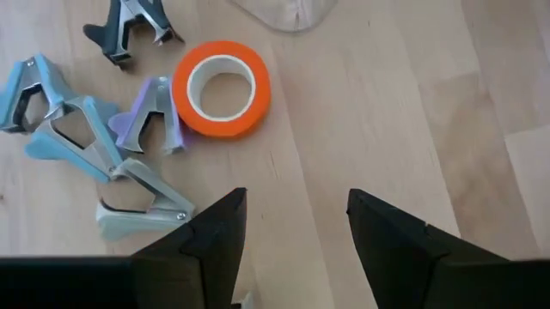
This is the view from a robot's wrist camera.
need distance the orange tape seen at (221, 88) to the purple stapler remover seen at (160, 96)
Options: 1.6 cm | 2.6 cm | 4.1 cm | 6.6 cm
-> 4.1 cm
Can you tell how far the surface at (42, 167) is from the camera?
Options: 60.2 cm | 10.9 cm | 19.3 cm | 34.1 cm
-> 19.3 cm
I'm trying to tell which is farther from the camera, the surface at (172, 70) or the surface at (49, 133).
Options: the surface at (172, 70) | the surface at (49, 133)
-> the surface at (172, 70)
